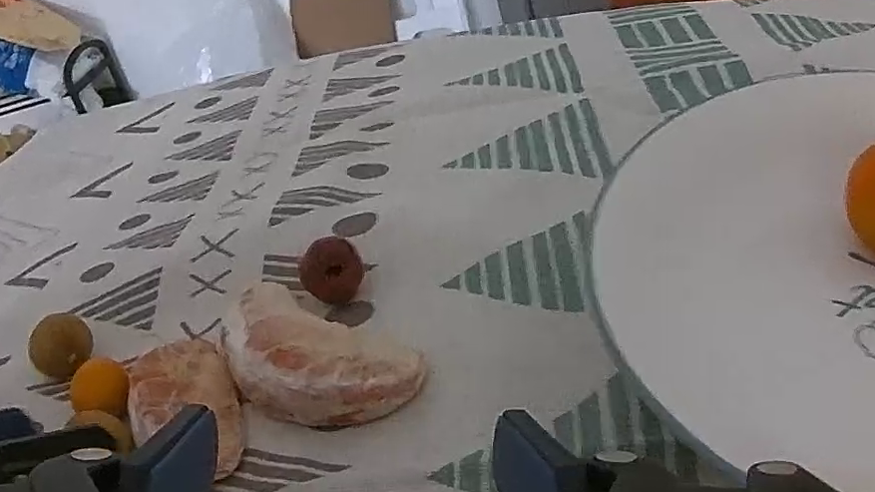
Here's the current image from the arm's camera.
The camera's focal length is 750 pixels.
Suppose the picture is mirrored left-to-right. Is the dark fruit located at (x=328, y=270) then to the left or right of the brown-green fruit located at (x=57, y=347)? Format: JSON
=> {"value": "left"}
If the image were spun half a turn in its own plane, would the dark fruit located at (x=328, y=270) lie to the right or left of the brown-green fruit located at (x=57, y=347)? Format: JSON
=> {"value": "left"}
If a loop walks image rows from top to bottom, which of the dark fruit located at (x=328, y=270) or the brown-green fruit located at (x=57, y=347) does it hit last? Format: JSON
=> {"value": "the brown-green fruit"}
